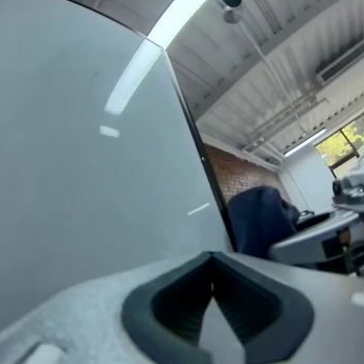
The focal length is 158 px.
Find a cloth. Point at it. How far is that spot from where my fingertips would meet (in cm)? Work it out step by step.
Where the fingertips would meet: at (215, 248), depth: about 11.0 cm
Cloth: at (260, 218), depth: about 15.9 cm
Ahead = object depth - fingertip depth = 15.9 - 11.0 = 4.9 cm
Right of the fingertips: about 5.2 cm
Down from the fingertips: about -0.8 cm
Total distance = sqrt(ahead^2 + right^2 + down^2) = sqrt(4.9^2 + 5.2^2 + (-0.8)^2) = 7.2 cm
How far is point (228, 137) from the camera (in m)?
3.001
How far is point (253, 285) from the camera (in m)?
0.067
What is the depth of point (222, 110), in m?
2.287
